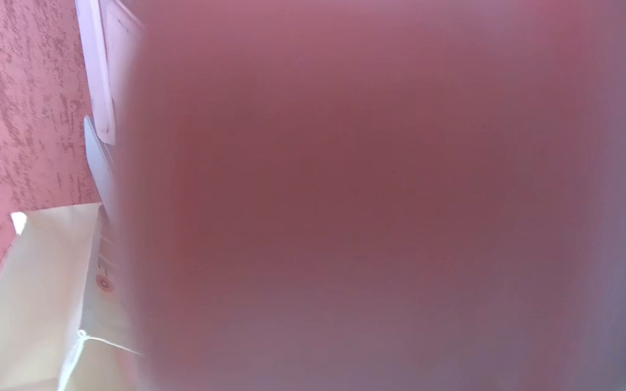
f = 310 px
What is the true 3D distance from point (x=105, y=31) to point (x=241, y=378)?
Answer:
Just about 34.3 cm.
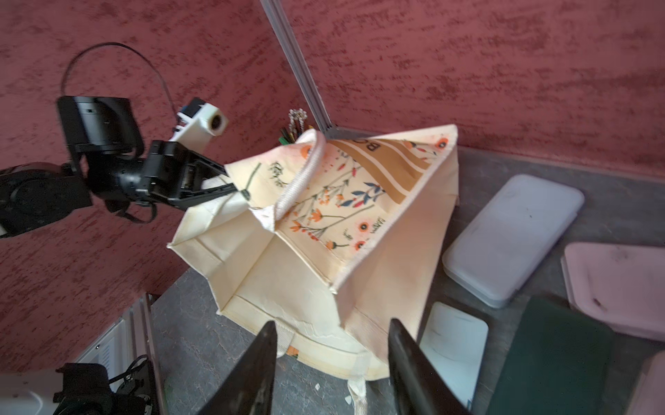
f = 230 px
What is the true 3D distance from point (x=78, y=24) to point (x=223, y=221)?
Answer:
Just about 47.1 cm.
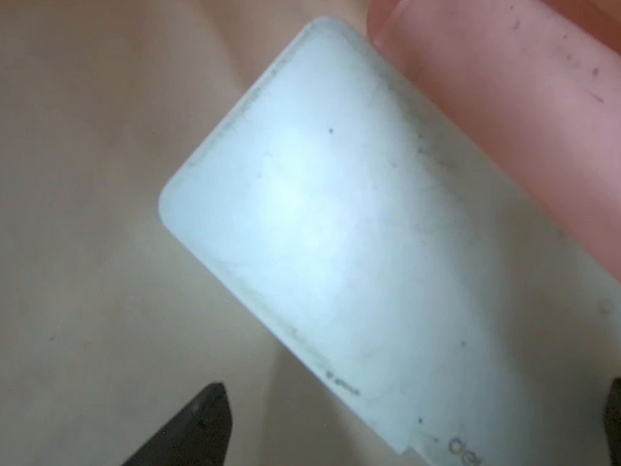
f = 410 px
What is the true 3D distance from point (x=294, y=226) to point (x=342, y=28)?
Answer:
Just about 4.8 cm.
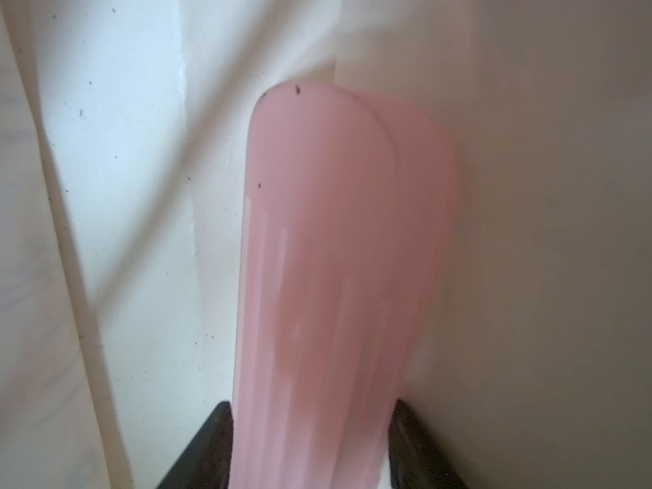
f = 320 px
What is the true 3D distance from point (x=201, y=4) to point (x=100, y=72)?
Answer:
Just about 4.2 cm.
